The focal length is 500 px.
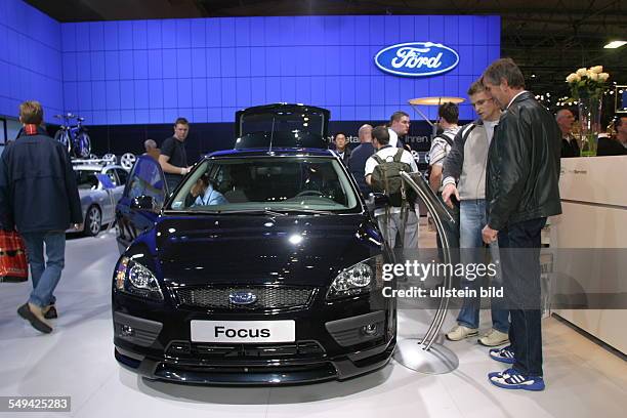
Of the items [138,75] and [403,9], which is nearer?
[138,75]

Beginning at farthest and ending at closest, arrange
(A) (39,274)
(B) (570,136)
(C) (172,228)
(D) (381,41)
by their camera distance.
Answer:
(D) (381,41)
(B) (570,136)
(A) (39,274)
(C) (172,228)

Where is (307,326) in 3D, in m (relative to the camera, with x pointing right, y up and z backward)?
(-0.02, -0.50, -2.15)

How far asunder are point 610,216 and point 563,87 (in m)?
27.1

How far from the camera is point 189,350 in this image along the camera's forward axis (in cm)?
219

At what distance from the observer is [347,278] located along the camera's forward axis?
2.28 metres

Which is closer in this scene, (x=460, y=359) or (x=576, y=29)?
(x=460, y=359)

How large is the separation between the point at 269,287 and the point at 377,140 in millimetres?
2645

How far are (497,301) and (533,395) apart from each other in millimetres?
749

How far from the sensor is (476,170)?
314cm

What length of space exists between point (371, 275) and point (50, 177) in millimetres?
2415

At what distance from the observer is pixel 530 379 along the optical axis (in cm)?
252

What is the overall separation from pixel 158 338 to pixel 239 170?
146 centimetres

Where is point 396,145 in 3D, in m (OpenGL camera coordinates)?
(0.78, 0.59, -4.66)

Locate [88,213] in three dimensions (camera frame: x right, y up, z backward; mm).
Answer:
(-3679, -75, -8203)

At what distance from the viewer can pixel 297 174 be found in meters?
3.36

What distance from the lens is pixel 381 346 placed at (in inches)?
92.0

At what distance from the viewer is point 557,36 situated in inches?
758

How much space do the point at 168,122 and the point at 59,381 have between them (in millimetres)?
9170

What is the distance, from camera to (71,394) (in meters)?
2.56

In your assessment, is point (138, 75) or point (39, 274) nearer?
point (39, 274)

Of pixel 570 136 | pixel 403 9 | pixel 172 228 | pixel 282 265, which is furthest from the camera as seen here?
pixel 403 9

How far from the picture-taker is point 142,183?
4.11 metres
